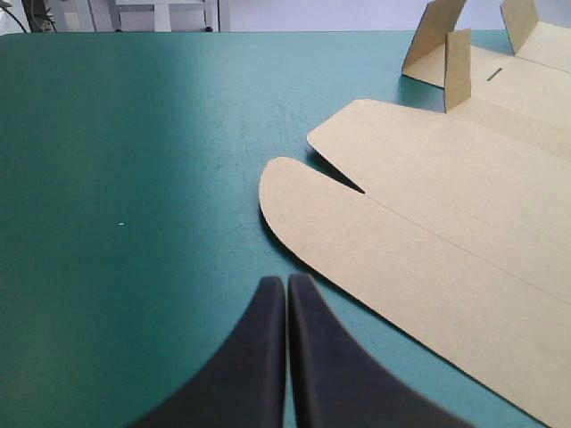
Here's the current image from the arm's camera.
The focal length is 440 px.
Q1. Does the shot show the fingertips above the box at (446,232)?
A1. no

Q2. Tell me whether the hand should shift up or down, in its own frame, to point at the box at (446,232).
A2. down

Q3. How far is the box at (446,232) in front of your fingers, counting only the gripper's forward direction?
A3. 251 millimetres

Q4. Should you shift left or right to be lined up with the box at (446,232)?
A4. right

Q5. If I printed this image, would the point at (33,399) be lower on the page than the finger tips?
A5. yes

